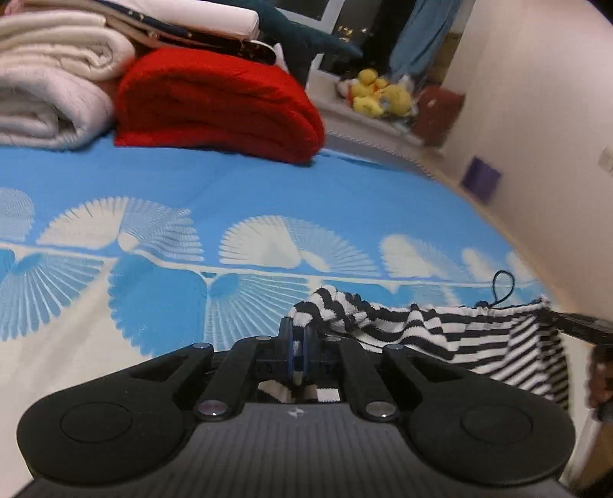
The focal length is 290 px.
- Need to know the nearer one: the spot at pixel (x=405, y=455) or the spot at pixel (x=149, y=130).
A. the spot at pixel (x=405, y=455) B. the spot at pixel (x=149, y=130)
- A.
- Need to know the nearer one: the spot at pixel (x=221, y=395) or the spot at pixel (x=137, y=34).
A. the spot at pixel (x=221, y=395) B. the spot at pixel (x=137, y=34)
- A.
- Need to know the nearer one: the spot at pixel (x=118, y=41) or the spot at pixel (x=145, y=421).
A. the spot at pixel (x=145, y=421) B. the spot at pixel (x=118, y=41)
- A.
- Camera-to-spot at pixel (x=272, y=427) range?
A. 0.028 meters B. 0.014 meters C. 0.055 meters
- C.
